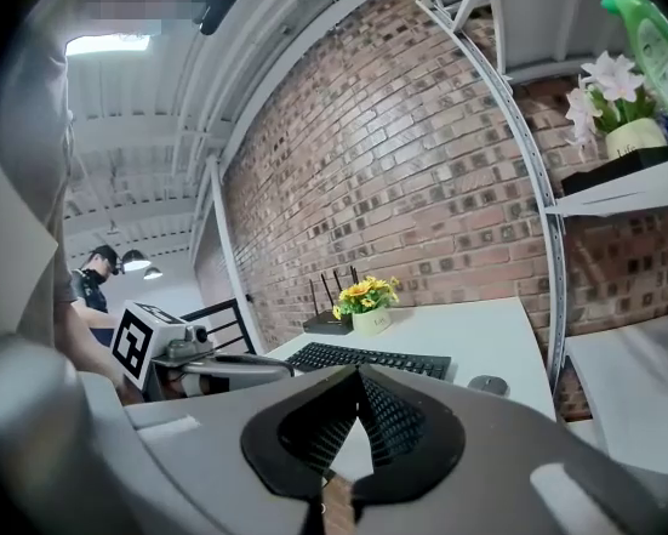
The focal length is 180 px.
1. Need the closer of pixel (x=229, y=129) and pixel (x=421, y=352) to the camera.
pixel (x=421, y=352)
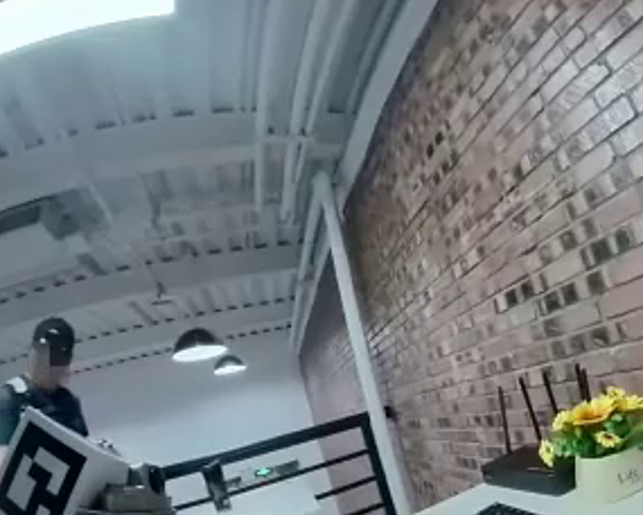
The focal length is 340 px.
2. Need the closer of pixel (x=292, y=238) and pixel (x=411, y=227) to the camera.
pixel (x=411, y=227)
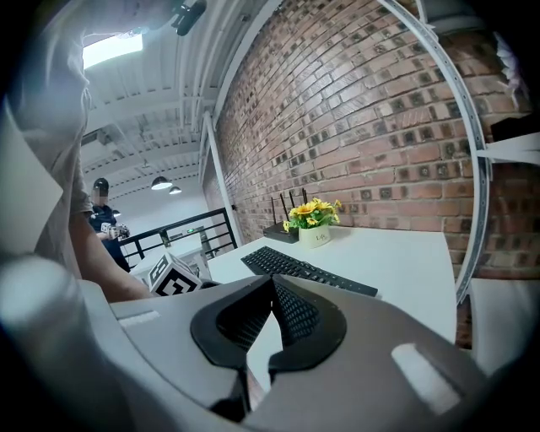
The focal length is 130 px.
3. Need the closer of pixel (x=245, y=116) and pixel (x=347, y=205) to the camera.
pixel (x=347, y=205)
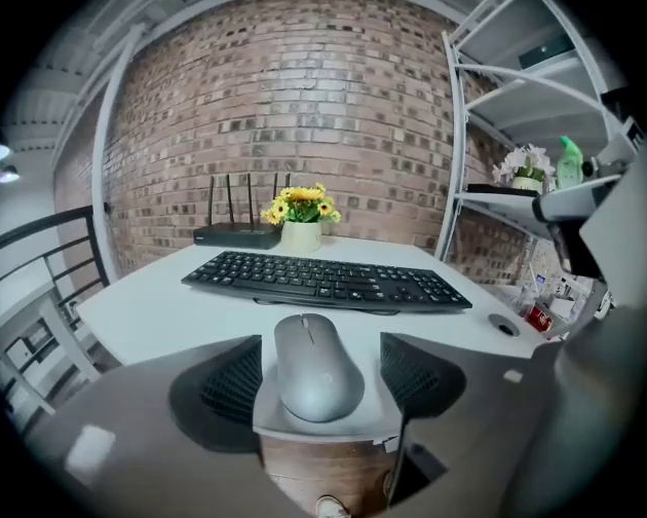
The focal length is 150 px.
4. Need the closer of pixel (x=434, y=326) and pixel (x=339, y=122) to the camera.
pixel (x=434, y=326)
